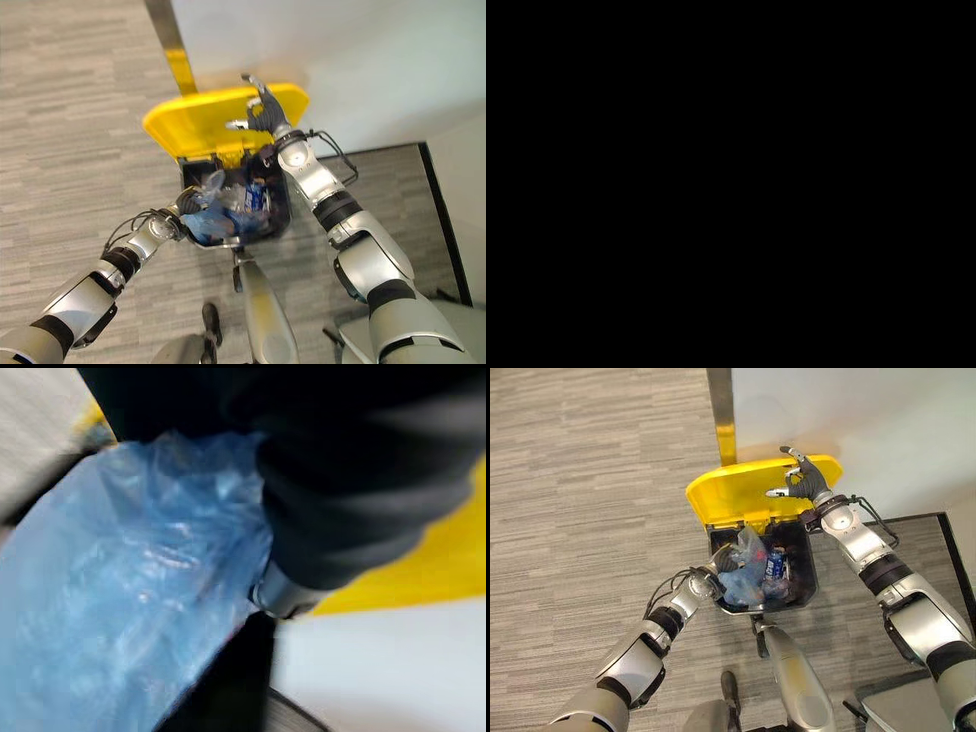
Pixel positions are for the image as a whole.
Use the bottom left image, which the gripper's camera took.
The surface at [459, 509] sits 24 cm from the camera.
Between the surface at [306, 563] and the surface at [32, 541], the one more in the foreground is the surface at [306, 563].
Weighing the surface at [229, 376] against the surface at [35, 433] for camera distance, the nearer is the surface at [229, 376].
